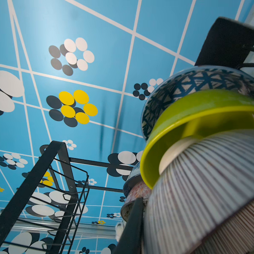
(1) Need the vertical delta between the gripper's pointing axis and the blue-and-white patterned bowl seen at (197, 81) in tool coordinates. I need it in centimeters.
Solution: 6.6 up
(2) What's the forward offset of the blue-and-white patterned bowl seen at (197, 81) from the fingertips along the tool axis? I need it in centimeters. Just the number.
Solution: 5.4
(3) Operator question: is the blue-and-white patterned bowl seen at (197, 81) to the gripper's left in this view? Write 1 for yes and 0 for no.
Solution: 0
